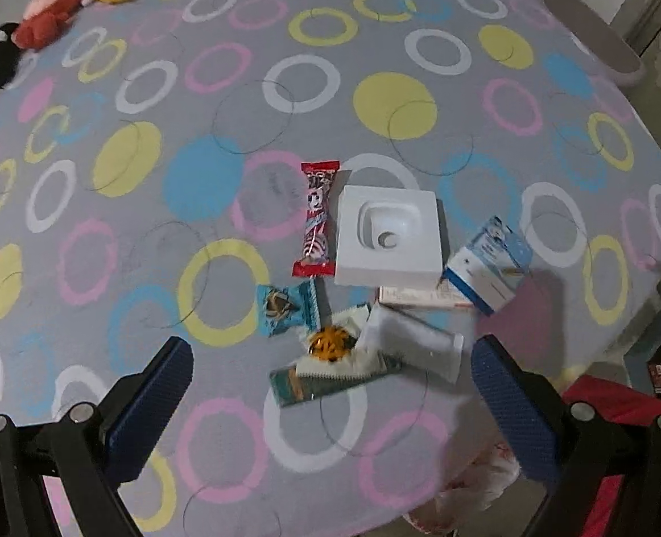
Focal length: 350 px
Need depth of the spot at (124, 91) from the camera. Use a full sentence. Along the camera's viewing axis, the spot at (124, 91) is 16.4 in out.
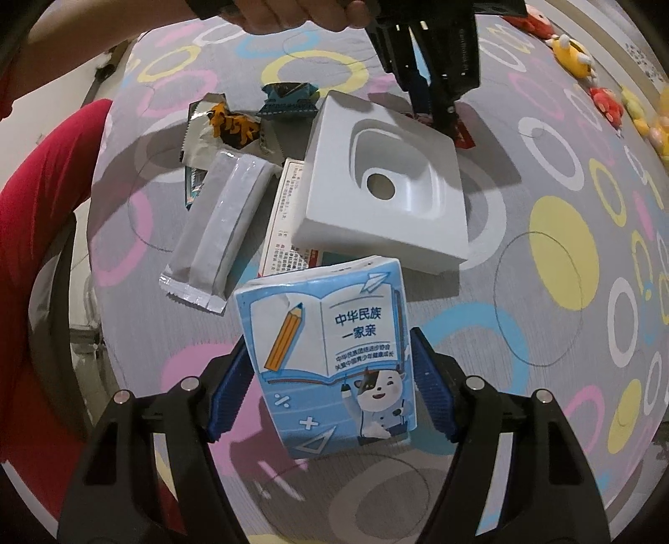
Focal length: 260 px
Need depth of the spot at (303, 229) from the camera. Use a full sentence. Along the camera's viewing axis, the spot at (303, 229) is 4.5 in out.
